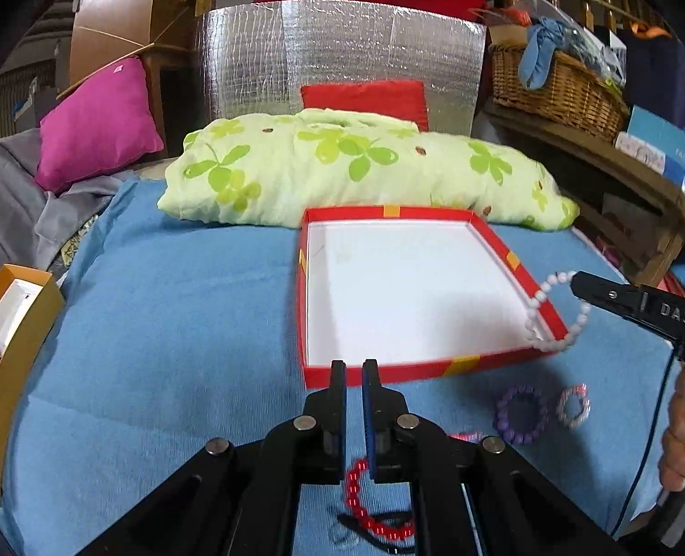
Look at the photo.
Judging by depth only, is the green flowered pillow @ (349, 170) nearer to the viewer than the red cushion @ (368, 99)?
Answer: Yes
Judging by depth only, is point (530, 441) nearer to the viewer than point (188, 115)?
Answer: Yes
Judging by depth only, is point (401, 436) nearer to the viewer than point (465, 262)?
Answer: Yes
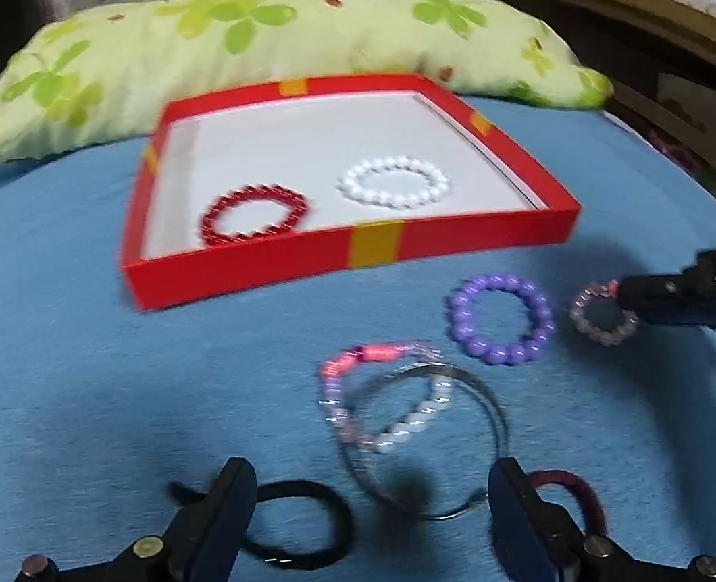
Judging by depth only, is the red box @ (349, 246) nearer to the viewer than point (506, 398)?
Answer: No
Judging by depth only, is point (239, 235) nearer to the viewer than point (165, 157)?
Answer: Yes
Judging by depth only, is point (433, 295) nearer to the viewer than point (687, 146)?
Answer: Yes
